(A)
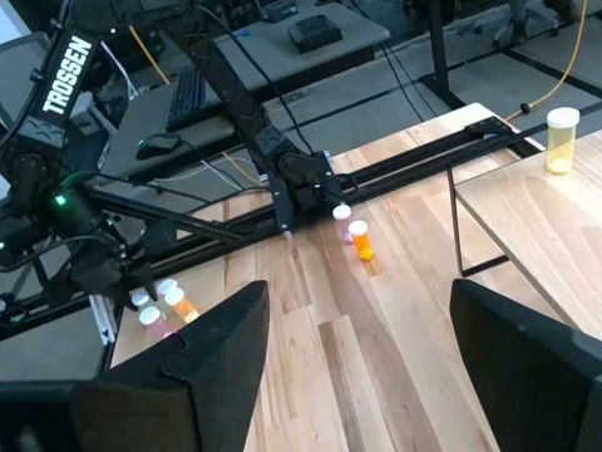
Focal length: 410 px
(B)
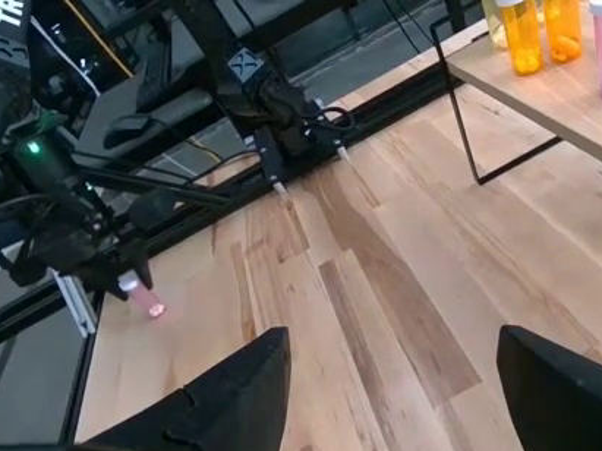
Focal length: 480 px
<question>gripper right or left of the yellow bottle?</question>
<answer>Left</answer>
